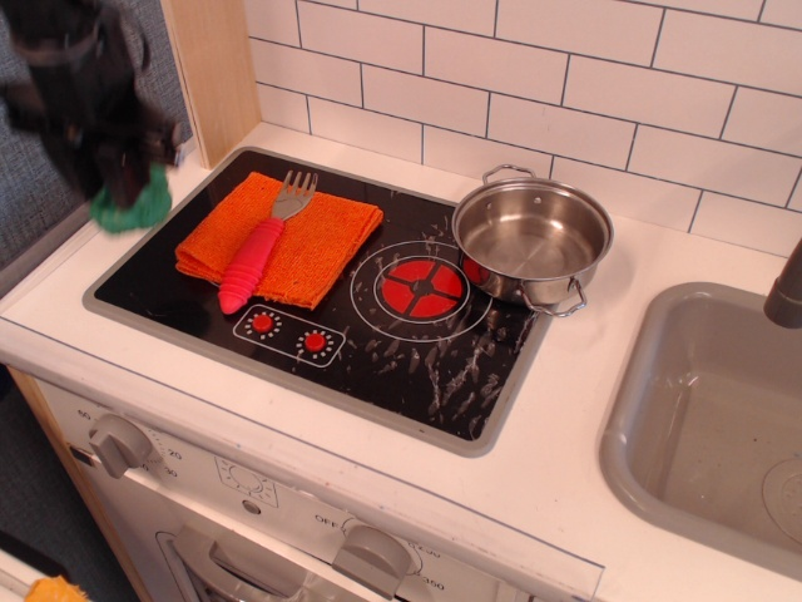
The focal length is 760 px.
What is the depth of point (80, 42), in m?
0.359
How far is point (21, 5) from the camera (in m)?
0.342
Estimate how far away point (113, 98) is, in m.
0.401
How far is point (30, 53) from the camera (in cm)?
35.4
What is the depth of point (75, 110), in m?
0.388
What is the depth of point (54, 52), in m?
0.355
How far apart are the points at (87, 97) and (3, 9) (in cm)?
5.2
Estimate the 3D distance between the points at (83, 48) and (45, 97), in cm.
4.3
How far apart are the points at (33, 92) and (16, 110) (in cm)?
1.8
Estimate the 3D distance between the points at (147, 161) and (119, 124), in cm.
2.6
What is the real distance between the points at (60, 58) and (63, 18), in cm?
1.8
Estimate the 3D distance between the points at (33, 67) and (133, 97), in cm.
5.0
